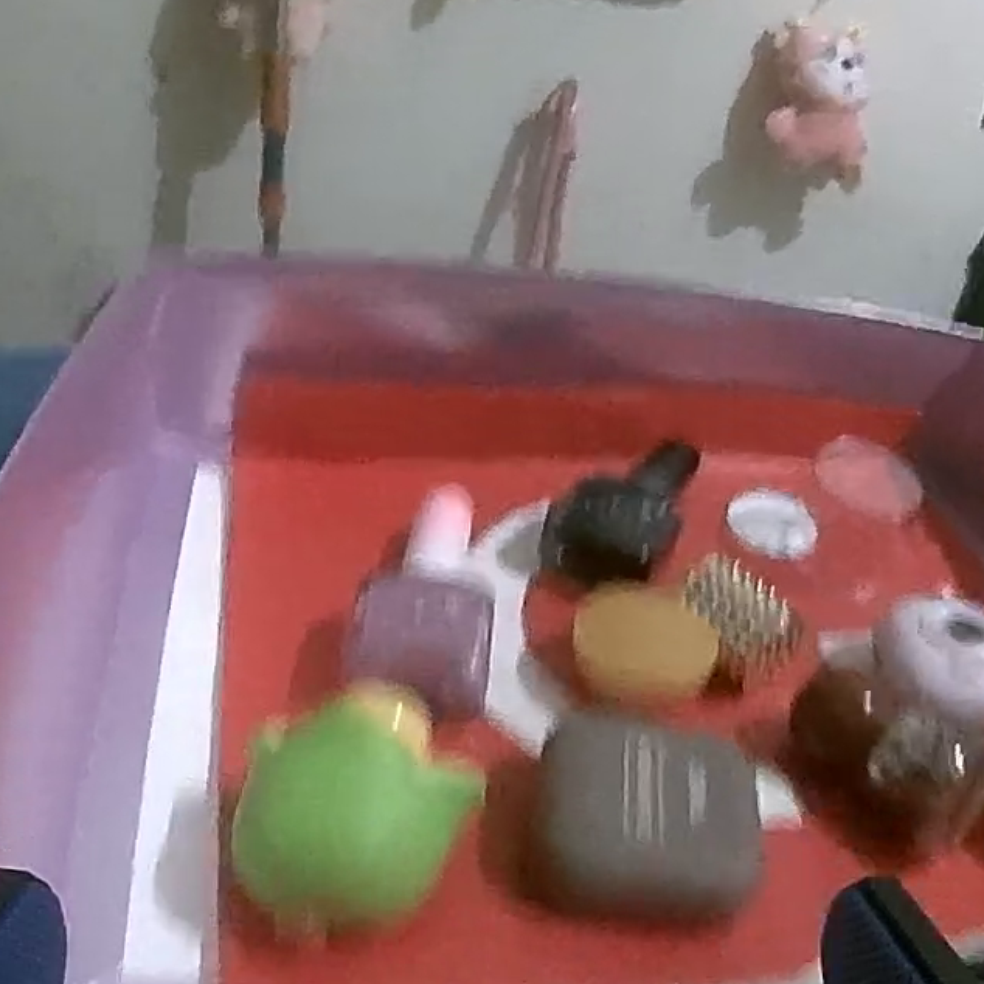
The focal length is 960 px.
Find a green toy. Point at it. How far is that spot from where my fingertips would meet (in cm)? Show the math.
Where the fingertips would meet: pixel (435, 862), depth ≈ 13.1 cm
Green toy: pixel (346, 824), depth ≈ 16.4 cm
Ahead = object depth − fingertip depth = 16.4 − 13.1 = 3.3 cm
Right of the fingertips ≈ -1.5 cm
Down from the fingertips ≈ 0.2 cm
Straight-line distance = √(ahead² + right² + down²) = √(3.3² + (-1.5)² + 0.2²) = 3.6 cm
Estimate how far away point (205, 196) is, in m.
1.220
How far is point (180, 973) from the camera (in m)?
0.170
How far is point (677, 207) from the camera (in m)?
1.287
